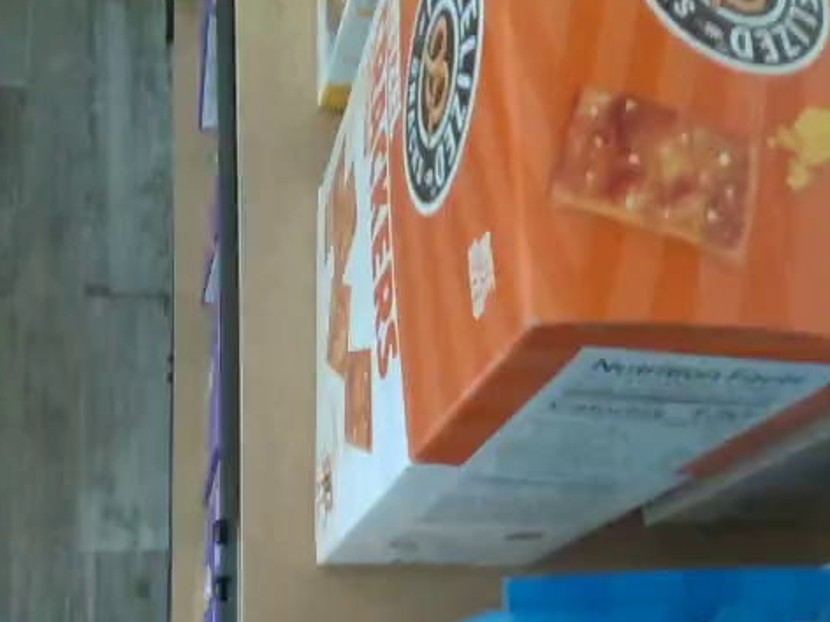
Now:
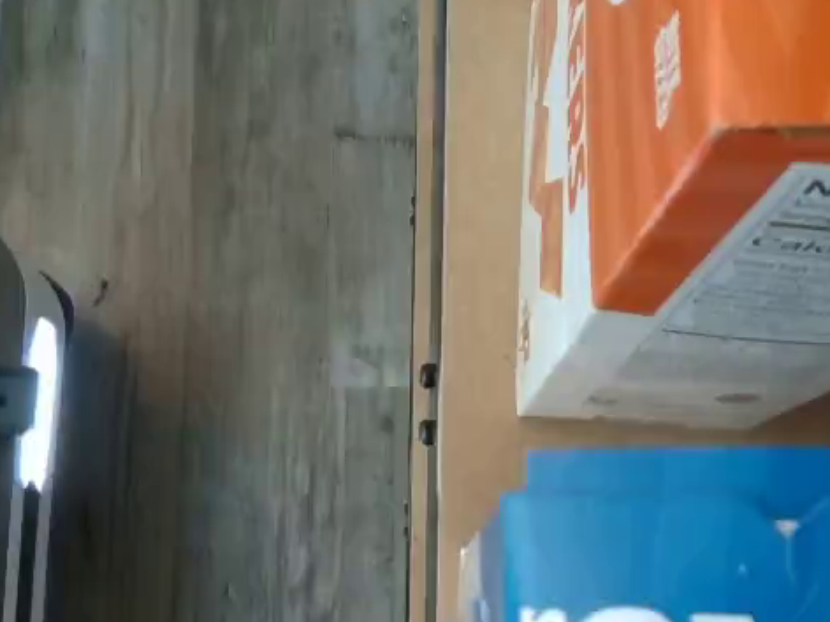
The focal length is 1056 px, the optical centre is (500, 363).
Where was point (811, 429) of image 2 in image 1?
[582, 561]
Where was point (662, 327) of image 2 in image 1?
[469, 476]
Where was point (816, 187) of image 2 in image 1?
[601, 364]
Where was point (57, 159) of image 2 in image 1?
out of view
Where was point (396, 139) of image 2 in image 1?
[150, 297]
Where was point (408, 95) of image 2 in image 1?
[164, 253]
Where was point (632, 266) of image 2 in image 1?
[449, 426]
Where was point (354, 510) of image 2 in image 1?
out of view
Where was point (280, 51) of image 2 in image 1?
[26, 209]
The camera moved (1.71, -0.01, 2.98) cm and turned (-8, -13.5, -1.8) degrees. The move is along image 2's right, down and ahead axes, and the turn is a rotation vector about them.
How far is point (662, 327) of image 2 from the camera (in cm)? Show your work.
Same point in image 1: (469, 476)
Lens distortion: small
Without the rotation = (469, 476) rotated by (8, 13.5, 1.8) degrees = (720, 331)
Disparity in x = 720 - 662 = 58 px
Pixels from centre = 720 - 500 = 220 px
Depth = (focal length × move right - pixels from centre × move ahead) / disparity = (1056 × 1.71 - 220 × 2.98) / 58 = (1805.76 - 655.6) / 58 = 1150.16 / 58 = 19.8 cm
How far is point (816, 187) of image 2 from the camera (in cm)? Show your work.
Same point in image 1: (601, 364)
Lens distortion: small
Without the rotation = (601, 364) rotated by (8, 13.5, 1.8) degrees = (868, 219)
Disparity in x = 868 - 816 = 52 px
Pixels from centre = 868 - 500 = 368 px
Depth = (focal length × move right - pixels from centre × move ahead) / disparity = (1056 × 1.71 - 368 × 2.98) / 52 = (1805.76 - 1096.64) / 52 = 709.12 / 52 = 13.6 cm
